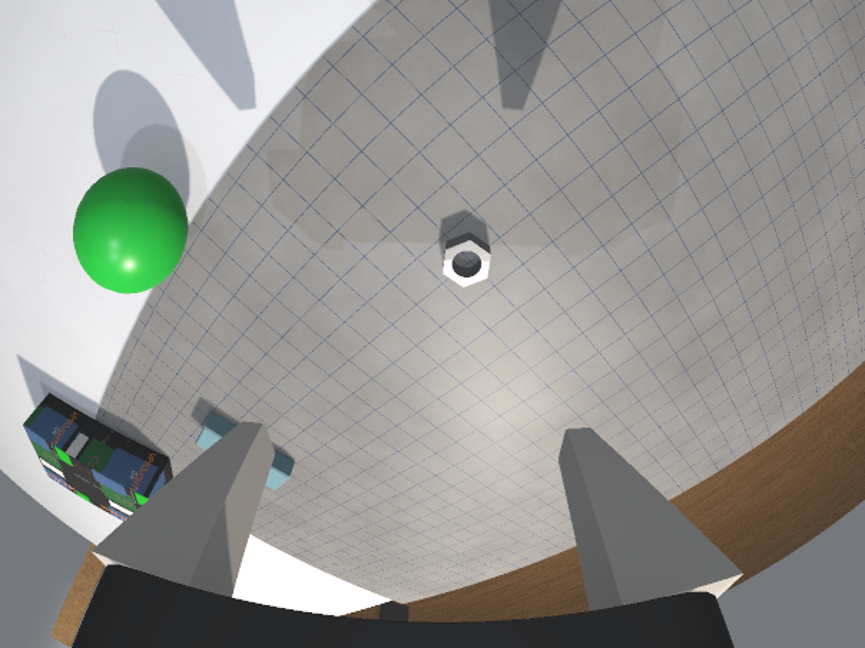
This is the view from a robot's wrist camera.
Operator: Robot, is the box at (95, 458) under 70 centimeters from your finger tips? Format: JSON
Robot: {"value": true}
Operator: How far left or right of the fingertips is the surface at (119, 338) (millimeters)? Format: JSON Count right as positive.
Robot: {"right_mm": -206}
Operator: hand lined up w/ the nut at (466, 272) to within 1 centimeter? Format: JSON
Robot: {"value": false}
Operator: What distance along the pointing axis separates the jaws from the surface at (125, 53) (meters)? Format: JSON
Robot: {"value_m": 0.091}
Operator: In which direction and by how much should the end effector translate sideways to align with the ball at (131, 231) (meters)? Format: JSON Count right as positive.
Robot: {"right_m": -0.112}
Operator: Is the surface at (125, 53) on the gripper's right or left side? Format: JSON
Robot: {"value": "left"}
